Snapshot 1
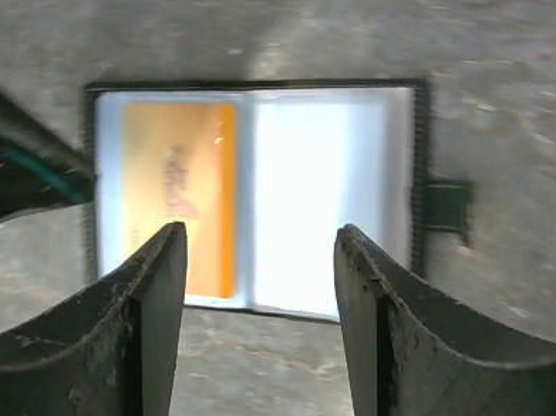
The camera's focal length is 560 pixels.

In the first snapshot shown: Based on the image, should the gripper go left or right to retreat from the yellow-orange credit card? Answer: right
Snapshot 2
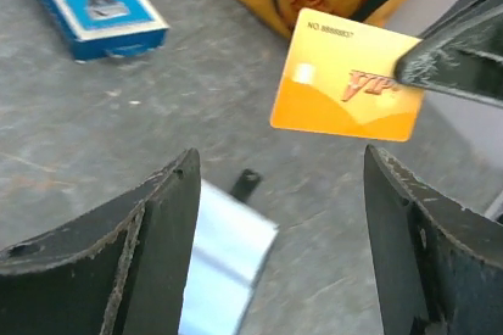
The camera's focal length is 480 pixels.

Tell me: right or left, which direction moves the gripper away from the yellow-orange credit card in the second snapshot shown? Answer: left
